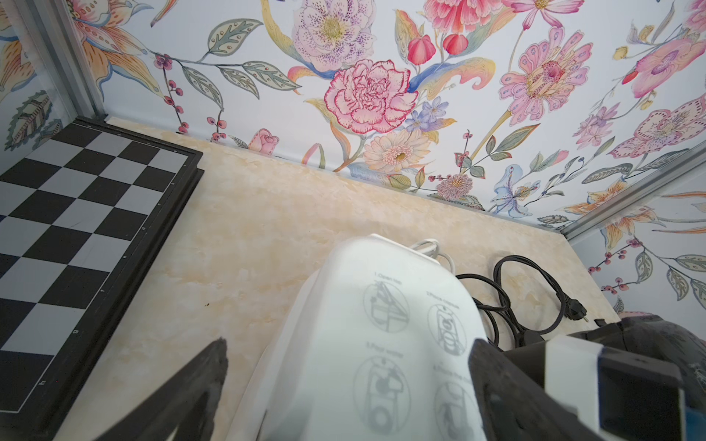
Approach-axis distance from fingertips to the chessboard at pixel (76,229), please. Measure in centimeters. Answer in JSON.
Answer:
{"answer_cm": 16.1}
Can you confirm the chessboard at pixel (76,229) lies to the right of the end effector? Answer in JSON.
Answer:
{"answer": false}
